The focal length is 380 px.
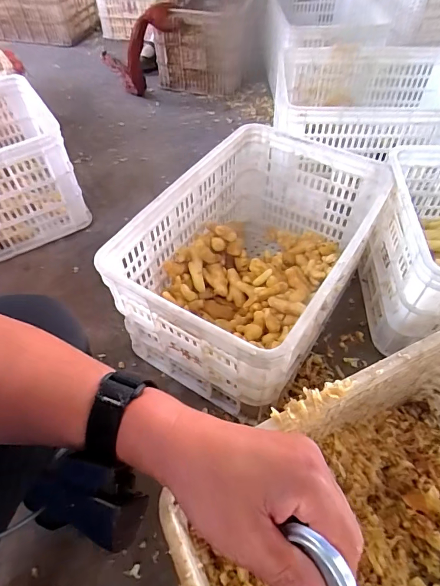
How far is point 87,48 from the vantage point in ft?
5.98

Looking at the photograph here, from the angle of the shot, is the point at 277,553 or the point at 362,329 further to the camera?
the point at 362,329

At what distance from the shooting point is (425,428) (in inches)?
27.92

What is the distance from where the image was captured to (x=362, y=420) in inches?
26.74

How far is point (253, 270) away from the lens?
86.7cm

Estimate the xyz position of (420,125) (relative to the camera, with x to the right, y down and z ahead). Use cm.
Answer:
(48.4, -40.3, 92.4)

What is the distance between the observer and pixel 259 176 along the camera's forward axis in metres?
0.96

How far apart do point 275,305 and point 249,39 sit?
1189mm

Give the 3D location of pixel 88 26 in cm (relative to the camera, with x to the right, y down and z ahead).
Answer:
(-66.4, -134.7, 194.1)

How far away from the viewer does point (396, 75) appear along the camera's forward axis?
114.4 cm

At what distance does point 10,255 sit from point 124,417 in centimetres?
93.5

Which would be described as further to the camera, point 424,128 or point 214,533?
point 424,128

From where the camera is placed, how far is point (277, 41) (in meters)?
1.46

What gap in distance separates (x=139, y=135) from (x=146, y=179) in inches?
11.42

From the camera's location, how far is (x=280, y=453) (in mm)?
216

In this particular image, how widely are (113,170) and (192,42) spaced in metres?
0.64

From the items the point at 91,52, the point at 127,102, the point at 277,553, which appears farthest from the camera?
the point at 91,52

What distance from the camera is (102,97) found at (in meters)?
1.56

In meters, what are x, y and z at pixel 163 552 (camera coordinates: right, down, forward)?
(-0.093, 0.422, 0.625)

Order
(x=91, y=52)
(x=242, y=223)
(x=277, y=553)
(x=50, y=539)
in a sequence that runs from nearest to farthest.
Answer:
(x=277, y=553) < (x=50, y=539) < (x=242, y=223) < (x=91, y=52)

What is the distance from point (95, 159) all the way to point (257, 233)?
642mm

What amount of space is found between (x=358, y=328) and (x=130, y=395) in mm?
729

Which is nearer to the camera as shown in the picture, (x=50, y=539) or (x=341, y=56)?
(x=50, y=539)
